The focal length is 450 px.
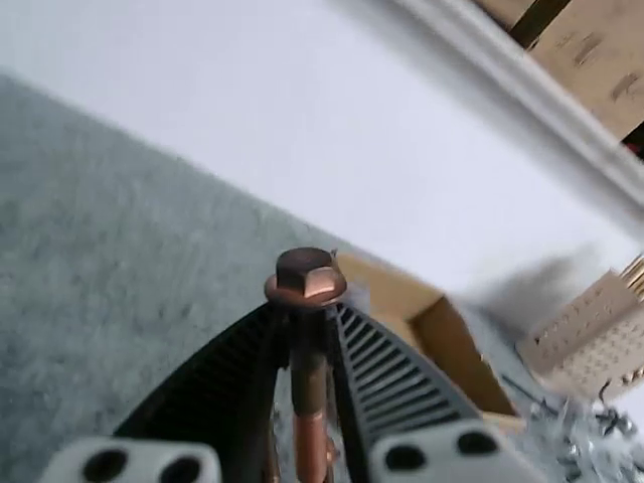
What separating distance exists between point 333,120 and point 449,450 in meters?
0.411

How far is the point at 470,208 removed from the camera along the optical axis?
54.3cm

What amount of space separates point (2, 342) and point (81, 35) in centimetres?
27.6

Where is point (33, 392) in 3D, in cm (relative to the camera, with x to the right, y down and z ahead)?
(-13.0, 6.8, 20.6)

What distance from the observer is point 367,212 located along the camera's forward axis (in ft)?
1.722

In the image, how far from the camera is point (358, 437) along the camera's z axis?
79 millimetres

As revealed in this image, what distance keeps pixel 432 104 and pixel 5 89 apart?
0.377 m

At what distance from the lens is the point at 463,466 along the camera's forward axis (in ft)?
0.223

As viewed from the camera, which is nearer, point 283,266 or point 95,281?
point 283,266

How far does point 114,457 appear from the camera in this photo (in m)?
0.073

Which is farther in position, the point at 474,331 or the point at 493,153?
the point at 474,331

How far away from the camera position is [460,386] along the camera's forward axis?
416 millimetres

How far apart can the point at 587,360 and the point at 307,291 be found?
577 millimetres

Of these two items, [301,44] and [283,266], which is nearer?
[283,266]

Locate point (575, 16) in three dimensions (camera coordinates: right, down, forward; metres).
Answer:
(0.241, -0.214, 0.430)

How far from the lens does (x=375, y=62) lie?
1.395 feet

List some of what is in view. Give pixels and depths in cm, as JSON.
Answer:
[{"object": "copper-coloured held bolt", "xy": [309, 367], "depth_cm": 12.4}]

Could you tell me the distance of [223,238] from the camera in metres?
0.395
